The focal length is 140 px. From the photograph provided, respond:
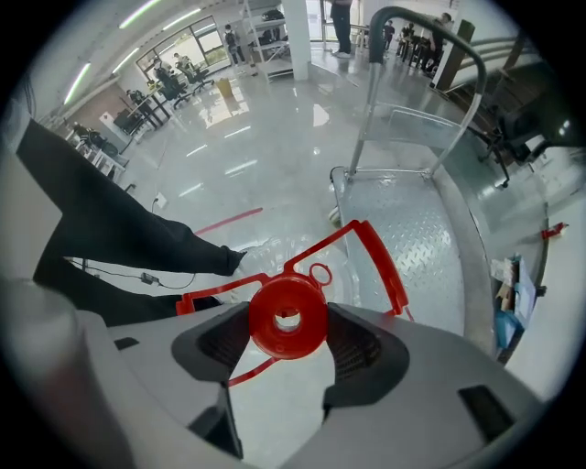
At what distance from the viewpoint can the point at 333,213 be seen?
2.352 ft

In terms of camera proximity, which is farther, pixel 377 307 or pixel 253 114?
pixel 253 114

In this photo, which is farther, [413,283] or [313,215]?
[313,215]

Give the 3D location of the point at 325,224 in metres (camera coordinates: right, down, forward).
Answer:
(0.187, -0.064, 0.757)

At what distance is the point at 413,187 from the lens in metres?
0.544

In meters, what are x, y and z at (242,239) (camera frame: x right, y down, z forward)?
(-0.298, 0.019, 0.800)

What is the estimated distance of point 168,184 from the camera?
3.459 ft

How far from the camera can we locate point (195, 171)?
3.363 ft

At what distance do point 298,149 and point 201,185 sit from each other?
0.808m

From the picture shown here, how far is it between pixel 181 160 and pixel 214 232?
105.2cm

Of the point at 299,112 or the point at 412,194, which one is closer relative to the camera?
the point at 412,194

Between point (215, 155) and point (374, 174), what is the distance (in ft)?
4.104

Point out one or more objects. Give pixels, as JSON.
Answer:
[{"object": "red cap", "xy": [287, 317]}, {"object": "red carry handle", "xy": [377, 258]}]

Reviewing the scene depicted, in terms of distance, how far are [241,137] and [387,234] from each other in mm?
1358

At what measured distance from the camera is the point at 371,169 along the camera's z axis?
0.567 metres

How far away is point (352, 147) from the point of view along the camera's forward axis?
89.1 cm

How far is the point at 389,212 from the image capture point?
525 millimetres

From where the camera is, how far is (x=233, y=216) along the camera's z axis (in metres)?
0.849
